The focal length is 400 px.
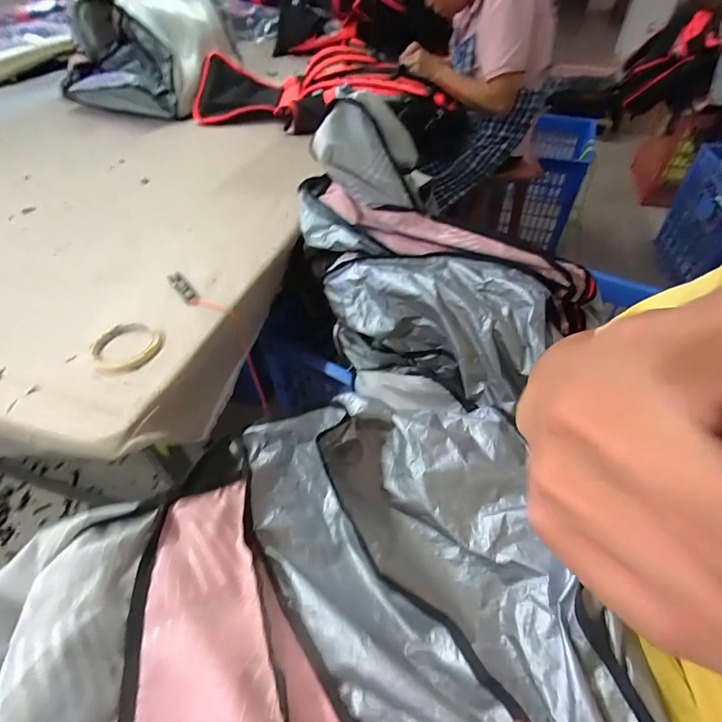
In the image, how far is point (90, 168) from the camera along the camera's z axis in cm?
100.1

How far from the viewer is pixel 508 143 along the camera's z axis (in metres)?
1.273

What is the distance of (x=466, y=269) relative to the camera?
0.618 meters

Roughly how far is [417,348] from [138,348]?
0.421m

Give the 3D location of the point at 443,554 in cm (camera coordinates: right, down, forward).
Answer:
(8.4, 19.6, 40.4)

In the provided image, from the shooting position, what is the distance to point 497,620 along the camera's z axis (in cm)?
37.7

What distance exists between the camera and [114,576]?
32.4 cm

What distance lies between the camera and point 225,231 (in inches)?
35.02

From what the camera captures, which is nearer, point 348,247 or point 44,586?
point 44,586

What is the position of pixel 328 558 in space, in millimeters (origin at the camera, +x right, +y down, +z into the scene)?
(-31, 193, 390)

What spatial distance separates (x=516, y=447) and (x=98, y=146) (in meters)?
1.253

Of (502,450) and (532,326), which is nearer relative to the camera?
(502,450)

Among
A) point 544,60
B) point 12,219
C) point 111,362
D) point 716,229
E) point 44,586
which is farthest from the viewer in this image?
point 716,229

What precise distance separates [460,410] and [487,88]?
1073 mm

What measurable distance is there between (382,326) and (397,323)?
25 mm

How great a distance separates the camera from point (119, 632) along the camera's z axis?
31.2 centimetres

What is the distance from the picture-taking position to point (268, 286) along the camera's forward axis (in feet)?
2.255

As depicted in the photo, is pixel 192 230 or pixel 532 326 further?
pixel 192 230

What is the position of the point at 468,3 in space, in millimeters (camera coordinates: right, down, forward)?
(329, -1090, 1229)

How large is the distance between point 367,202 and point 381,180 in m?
0.044

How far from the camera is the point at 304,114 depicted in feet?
3.708

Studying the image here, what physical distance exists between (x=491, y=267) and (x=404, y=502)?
39.1 centimetres

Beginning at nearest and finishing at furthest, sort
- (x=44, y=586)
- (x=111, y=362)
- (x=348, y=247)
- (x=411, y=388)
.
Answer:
(x=44, y=586) < (x=111, y=362) < (x=411, y=388) < (x=348, y=247)
